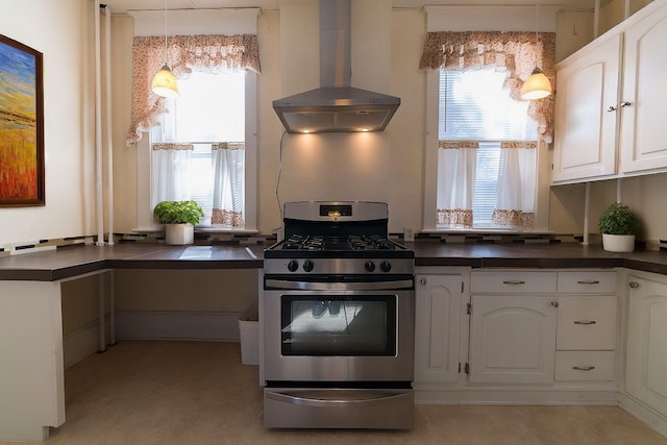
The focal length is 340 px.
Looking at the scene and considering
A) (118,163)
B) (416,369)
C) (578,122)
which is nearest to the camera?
(416,369)

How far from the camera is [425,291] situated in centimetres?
197

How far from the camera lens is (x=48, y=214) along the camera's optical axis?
225 cm

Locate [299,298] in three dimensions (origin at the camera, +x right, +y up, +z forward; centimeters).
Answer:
(-18, -40, 178)

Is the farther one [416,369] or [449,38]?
[449,38]

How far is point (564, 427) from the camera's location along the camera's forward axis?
72.6 inches

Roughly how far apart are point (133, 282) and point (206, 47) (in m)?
2.01

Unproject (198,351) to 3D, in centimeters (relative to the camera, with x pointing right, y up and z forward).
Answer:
(-106, -102, 268)

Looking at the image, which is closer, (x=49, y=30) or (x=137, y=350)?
(x=49, y=30)

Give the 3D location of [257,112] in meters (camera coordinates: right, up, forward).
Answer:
(-0.61, 0.89, 2.73)

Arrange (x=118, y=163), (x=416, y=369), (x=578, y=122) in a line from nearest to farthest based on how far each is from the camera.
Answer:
(x=416, y=369) → (x=578, y=122) → (x=118, y=163)

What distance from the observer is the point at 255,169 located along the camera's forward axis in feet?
8.98

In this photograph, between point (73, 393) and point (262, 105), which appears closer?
point (73, 393)

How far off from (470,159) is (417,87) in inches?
28.1

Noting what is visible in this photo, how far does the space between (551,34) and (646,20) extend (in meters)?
0.78

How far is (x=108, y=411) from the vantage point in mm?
1938

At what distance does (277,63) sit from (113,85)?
137cm

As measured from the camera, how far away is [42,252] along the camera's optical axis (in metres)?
2.13

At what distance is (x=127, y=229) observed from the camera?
2834mm

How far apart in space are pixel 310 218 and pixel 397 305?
2.94 feet

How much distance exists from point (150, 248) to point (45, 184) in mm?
757

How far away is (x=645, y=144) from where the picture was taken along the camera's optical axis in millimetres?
1937

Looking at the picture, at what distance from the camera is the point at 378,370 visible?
1791mm
